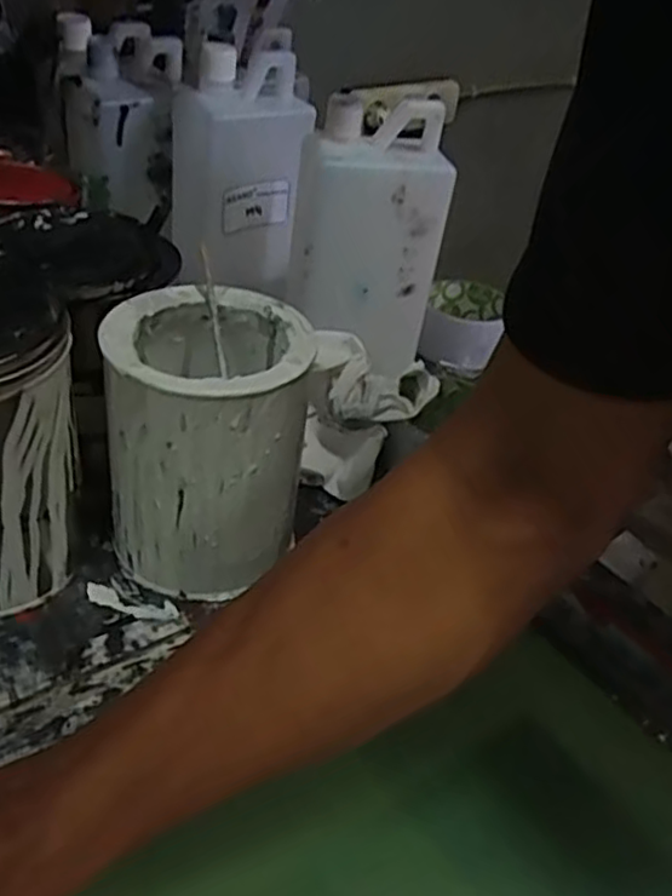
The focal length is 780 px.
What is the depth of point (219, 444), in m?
0.40
